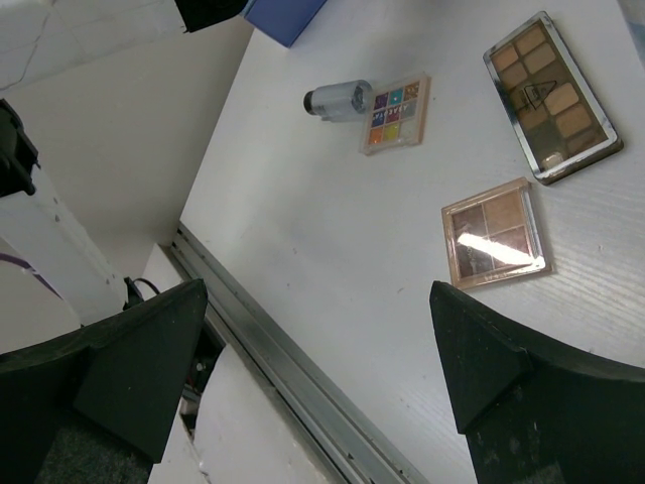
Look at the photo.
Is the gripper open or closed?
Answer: The gripper is open.
how far away is the eyeshadow palette at x=550, y=97 from the camera in this shot
Roughly is fine.
Answer: roughly 28 cm
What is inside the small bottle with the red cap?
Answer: The small bottle's cap is black, not red.
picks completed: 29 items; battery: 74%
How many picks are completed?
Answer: 29 items have been picked.
Which direction and how far sideways to align the fingertips with the eyeshadow palette at x=550, y=97? Roughly is fine.
Answer: 16 cm right
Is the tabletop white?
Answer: Yes, the tabletop is white.
